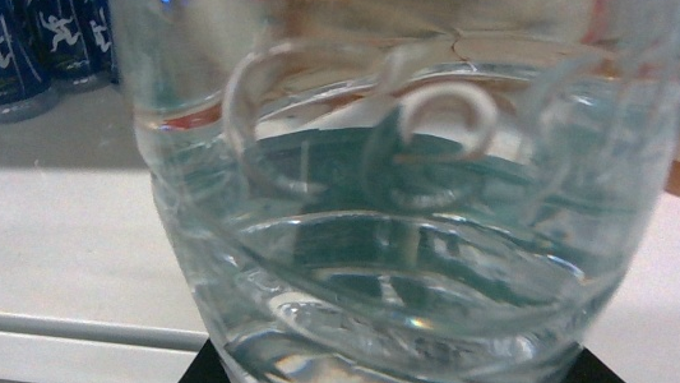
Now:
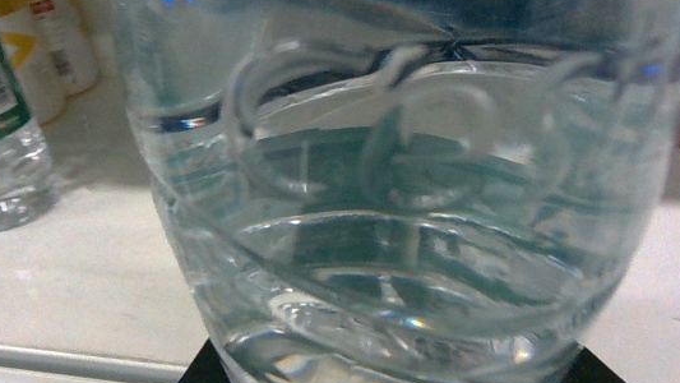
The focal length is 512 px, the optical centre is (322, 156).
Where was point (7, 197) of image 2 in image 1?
out of view
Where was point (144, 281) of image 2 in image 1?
out of view
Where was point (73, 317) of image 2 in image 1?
out of view
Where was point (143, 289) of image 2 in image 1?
out of view
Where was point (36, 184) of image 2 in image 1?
out of view
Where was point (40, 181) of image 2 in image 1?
out of view
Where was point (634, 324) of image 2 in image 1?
[98, 249]
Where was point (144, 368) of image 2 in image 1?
out of view
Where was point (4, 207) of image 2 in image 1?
out of view
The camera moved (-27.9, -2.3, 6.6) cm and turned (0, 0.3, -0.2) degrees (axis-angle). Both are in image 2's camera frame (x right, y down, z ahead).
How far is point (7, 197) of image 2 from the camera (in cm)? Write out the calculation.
Same point in image 1: out of view, so can't triangulate
Estimated depth ~ 32.5 cm
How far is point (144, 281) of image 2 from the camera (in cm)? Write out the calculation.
Same point in image 1: out of view, so can't triangulate
Estimated depth ~ 28.8 cm
